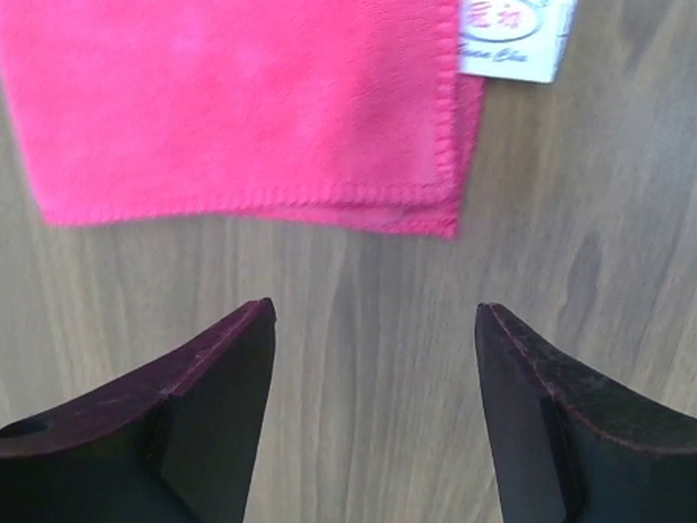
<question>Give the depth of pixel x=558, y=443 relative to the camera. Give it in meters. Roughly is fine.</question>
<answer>0.08m</answer>
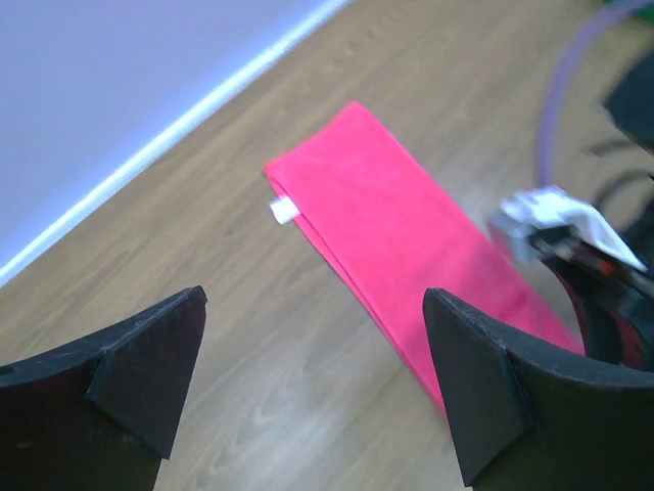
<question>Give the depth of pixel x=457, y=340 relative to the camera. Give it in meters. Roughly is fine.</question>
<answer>0.12m</answer>
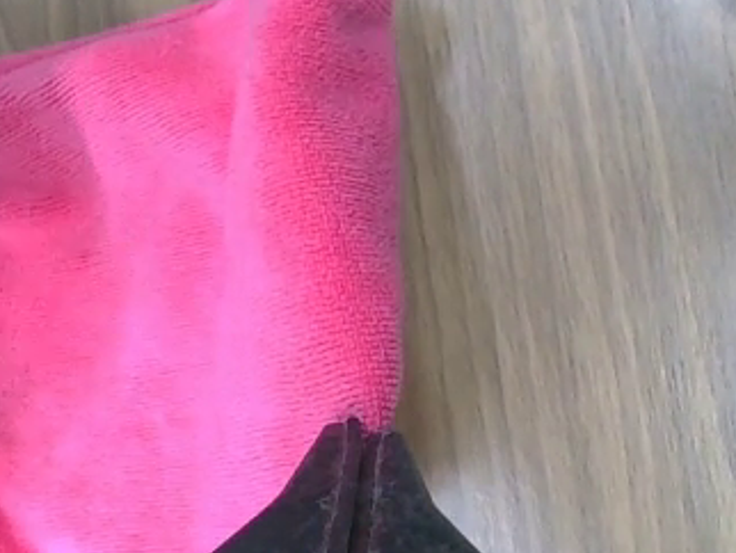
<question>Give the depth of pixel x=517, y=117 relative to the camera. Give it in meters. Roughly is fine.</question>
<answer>0.21m</answer>
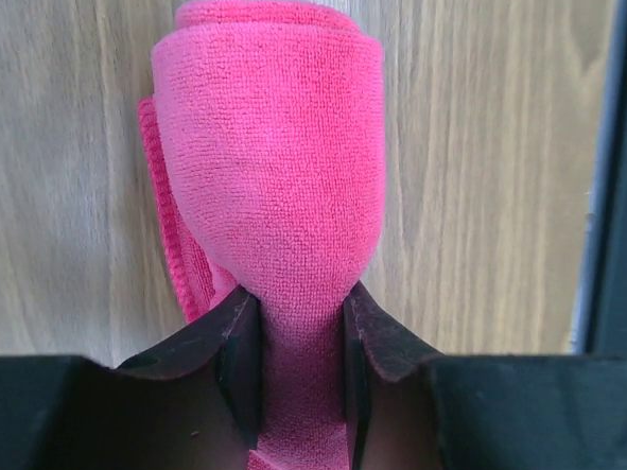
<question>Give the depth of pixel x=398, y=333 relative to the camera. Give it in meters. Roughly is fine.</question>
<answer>0.09m</answer>
